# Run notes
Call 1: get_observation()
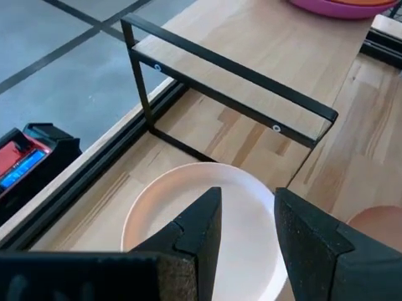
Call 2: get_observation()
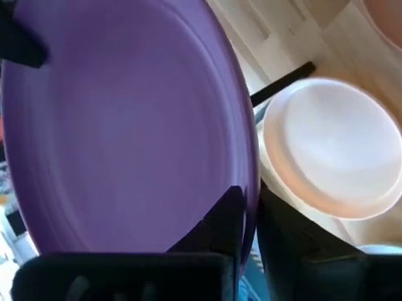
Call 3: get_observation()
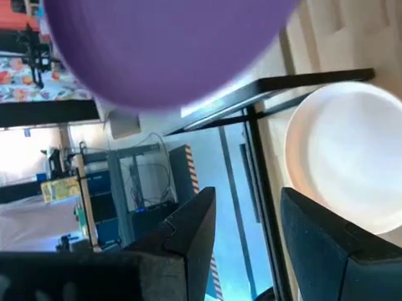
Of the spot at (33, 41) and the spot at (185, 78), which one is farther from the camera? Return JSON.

{"answer": "spot at (33, 41)"}

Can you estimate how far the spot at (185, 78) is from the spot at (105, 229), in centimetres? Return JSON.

{"answer_cm": 318.6}

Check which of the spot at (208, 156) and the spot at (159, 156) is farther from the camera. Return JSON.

{"answer": "spot at (159, 156)"}

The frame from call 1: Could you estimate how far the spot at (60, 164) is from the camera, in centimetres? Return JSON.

{"answer_cm": 96.4}

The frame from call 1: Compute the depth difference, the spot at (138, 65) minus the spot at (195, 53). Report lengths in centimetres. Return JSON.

{"answer_cm": 7.2}

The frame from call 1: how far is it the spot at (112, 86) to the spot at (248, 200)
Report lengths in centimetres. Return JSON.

{"answer_cm": 150.3}

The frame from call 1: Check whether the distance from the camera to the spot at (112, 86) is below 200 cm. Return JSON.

{"answer": true}

